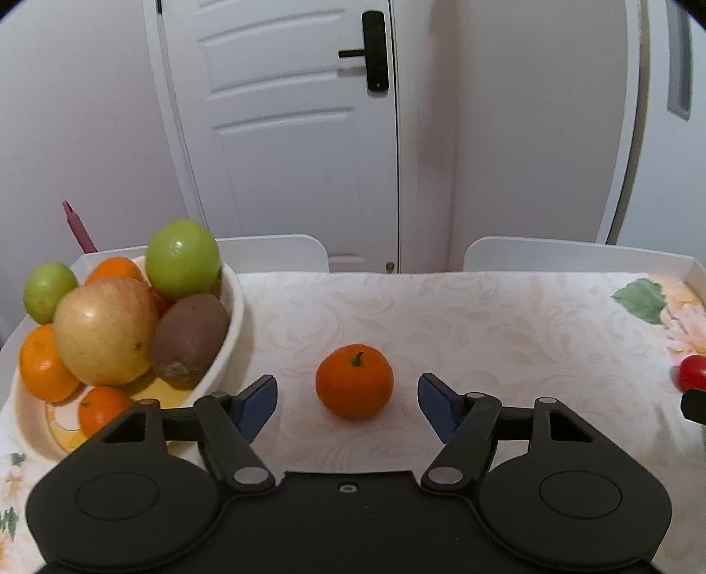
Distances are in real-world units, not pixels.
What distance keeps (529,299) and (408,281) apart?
9.4 cm

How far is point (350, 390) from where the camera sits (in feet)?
0.499

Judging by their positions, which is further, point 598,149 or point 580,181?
point 580,181

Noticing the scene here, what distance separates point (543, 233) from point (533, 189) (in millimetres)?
80

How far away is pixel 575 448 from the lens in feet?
0.199

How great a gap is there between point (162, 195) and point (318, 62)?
2.313 feet

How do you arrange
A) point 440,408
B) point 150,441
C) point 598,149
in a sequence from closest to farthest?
1. point 150,441
2. point 440,408
3. point 598,149

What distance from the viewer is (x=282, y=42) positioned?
0.764 meters

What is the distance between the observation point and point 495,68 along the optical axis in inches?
19.30

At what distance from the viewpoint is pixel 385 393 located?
15.7 centimetres

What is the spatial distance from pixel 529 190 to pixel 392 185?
2.178 feet

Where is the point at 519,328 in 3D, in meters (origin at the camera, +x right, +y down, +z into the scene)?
(0.115, 0.016, 0.202)

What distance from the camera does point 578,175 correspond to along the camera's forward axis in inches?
11.95

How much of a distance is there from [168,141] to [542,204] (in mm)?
1199

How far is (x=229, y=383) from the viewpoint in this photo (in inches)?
7.34

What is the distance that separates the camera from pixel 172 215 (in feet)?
3.546

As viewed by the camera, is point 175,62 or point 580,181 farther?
point 175,62

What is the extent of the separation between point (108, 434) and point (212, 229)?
1313 millimetres

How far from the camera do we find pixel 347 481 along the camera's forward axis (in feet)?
0.199

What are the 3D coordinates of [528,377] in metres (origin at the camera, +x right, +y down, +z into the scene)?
(0.107, 0.043, 0.172)

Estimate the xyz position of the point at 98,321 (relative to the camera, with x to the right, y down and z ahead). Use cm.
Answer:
(-13.3, 0.8, 13.7)

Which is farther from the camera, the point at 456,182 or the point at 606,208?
the point at 456,182

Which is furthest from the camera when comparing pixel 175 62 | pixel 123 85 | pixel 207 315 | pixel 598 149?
pixel 175 62
